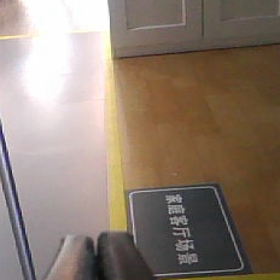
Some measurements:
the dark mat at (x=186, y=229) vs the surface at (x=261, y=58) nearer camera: The dark mat at (x=186, y=229)
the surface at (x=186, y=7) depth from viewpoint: 3.00 metres
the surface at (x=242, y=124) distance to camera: 2.29 metres
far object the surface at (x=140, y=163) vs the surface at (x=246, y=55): The surface at (x=246, y=55)
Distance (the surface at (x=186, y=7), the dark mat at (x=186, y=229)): 1.58 metres
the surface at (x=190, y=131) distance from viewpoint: 2.28 metres
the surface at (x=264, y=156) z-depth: 2.06 metres
